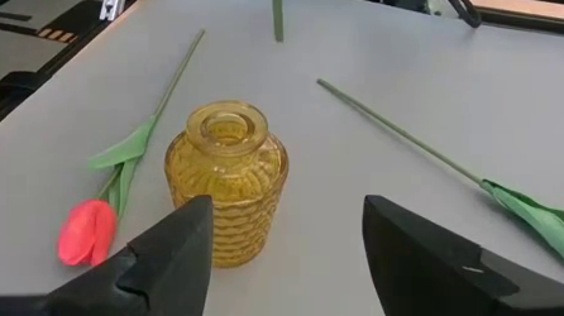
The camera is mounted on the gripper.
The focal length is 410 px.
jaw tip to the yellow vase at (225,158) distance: 11.0 cm
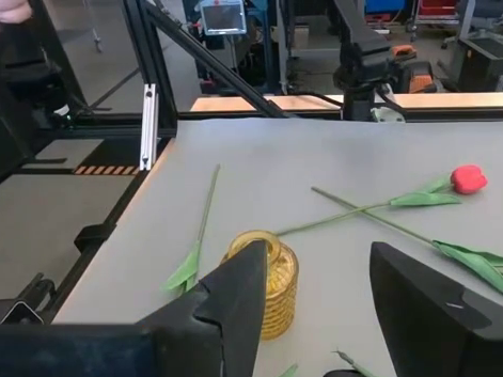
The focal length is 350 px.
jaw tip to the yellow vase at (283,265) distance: 19.7 cm
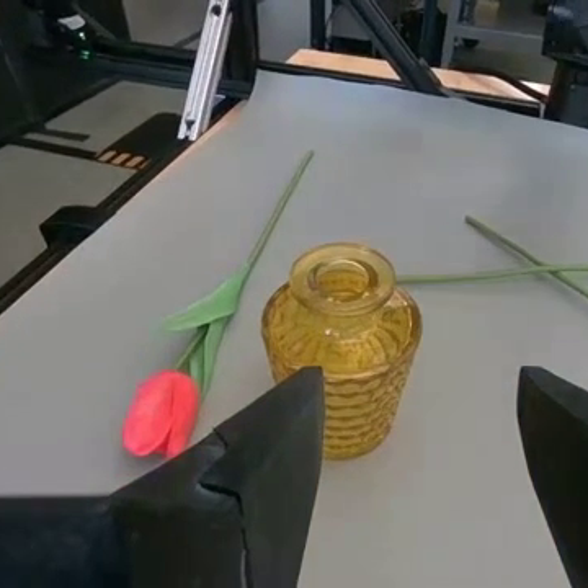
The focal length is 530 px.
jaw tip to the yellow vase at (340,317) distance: 10.9 cm
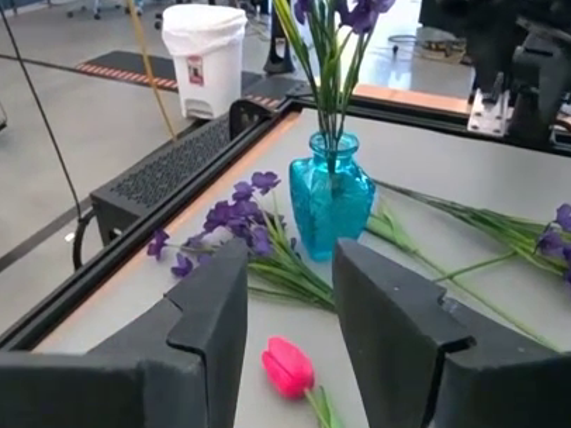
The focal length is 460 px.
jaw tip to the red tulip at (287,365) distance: 25.4 cm
